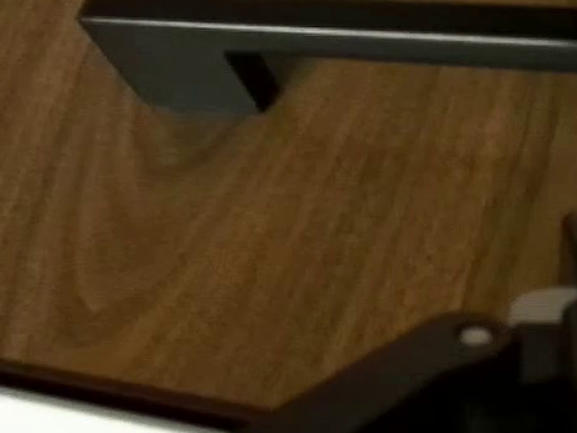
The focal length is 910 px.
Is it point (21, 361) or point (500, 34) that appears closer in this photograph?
point (500, 34)

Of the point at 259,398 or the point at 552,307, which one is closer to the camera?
the point at 552,307

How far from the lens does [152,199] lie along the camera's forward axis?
0.725 feet

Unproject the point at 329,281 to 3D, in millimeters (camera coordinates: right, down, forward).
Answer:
(9, 14, 193)

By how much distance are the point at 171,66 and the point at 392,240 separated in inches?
2.64

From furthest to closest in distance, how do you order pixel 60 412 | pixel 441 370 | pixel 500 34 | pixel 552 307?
pixel 60 412, pixel 500 34, pixel 552 307, pixel 441 370

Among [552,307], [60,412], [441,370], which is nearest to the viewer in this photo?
[441,370]

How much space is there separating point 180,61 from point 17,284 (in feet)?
0.208

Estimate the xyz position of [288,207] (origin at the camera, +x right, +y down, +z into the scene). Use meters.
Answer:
(0.000, -0.002, 0.206)

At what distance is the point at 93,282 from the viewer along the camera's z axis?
0.214 metres

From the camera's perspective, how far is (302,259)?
19.8 cm

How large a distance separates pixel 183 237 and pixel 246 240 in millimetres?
16

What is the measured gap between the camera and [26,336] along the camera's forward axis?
0.700 feet

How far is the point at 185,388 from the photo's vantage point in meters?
0.192

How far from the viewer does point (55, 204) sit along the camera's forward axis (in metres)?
0.231

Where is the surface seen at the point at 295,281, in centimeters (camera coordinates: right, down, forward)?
(0.2, 1.4, 19.6)

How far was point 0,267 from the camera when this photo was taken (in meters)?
0.226

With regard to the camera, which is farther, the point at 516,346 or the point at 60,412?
the point at 60,412

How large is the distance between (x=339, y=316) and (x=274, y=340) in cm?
1.4

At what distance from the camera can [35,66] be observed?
25.9 cm

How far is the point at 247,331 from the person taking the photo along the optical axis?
0.194 m

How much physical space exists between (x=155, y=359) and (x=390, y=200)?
0.194ft

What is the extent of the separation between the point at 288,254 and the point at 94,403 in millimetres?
50
